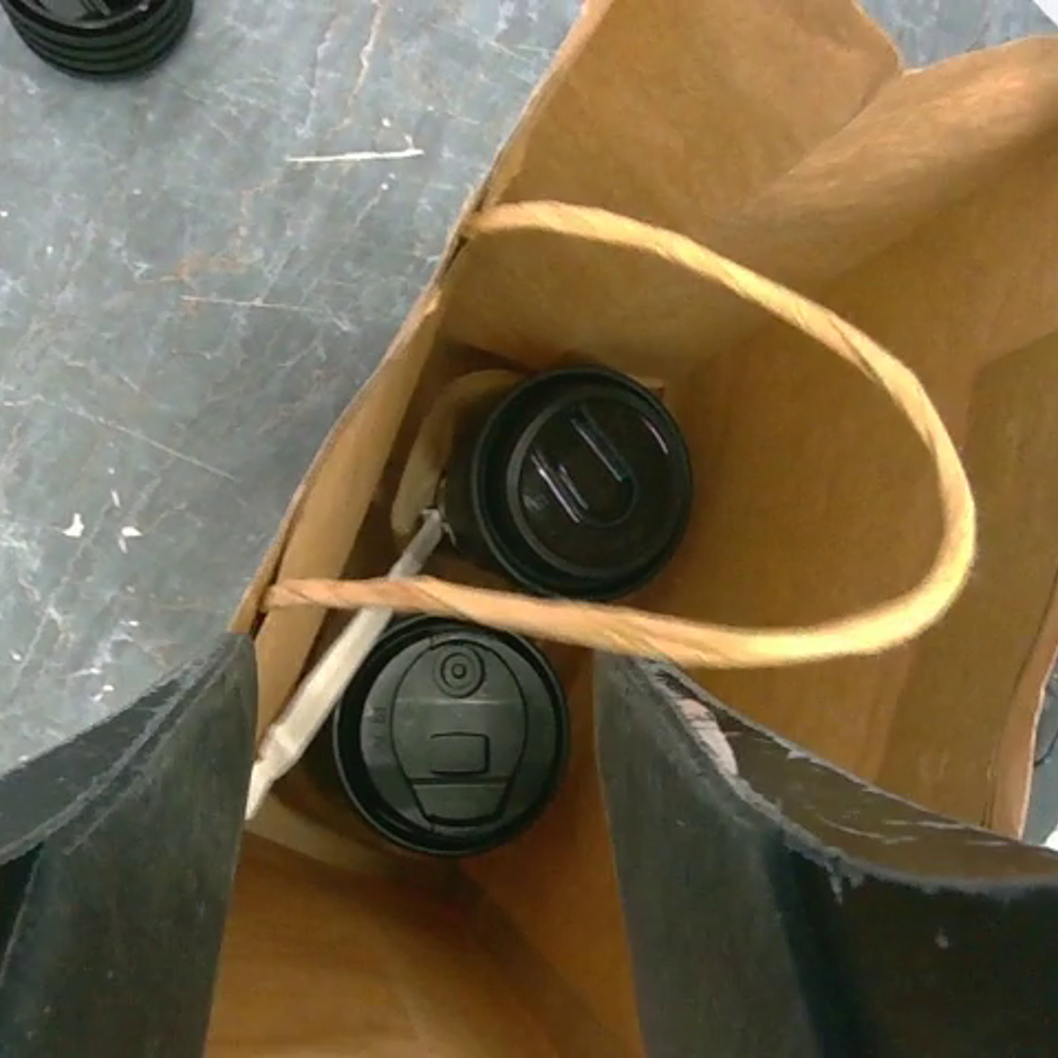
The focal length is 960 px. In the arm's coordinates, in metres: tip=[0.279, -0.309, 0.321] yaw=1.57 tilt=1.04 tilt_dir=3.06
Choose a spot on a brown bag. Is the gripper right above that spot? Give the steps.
Brown bag: at (732, 170)
Going straight down, the gripper lands at: (358, 665)
Offset right in the image ~ 0.084 m
Offset up in the image ~ 0.117 m
Image right, in the arm's axes = (cos(yaw), sin(yaw)) = (cos(1.57), sin(1.57)) = (0.001, 1.000)
Image up, in the arm's axes = (-sin(yaw), cos(yaw)) = (-1.000, 0.001)
Move = offset right * image right + offset up * image up = 0.084 * (0.001, 1.000) + 0.117 * (-1.000, 0.001) = (-0.117, 0.084) m
Target = tip + move = (0.279, -0.309) + (-0.117, 0.084) = (0.162, -0.225) m
Length of the move = sqrt((-0.117)**2 + 0.084**2) = 0.144 m
Lined up (within 0.02 m)? 0.144 >= 0.02, so no
